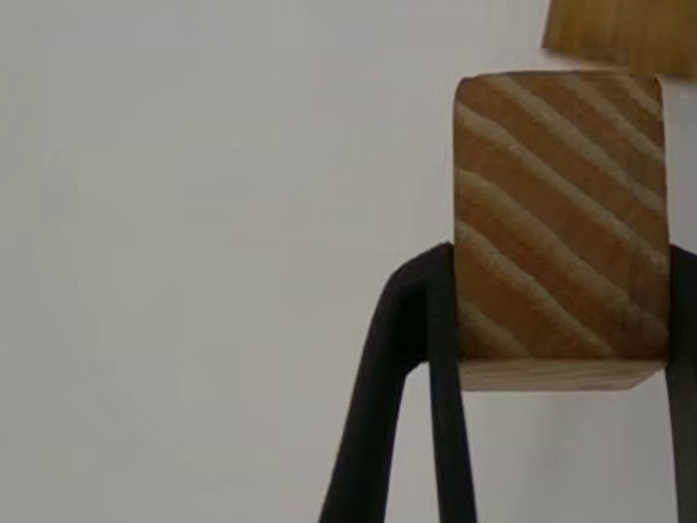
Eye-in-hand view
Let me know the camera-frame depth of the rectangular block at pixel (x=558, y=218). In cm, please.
11.4

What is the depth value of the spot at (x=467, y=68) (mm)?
235

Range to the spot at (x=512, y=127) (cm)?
11.6

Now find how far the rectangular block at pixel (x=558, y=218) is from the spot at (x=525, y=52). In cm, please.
12.3

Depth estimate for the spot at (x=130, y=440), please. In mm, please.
321

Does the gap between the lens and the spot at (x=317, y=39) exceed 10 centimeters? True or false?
true

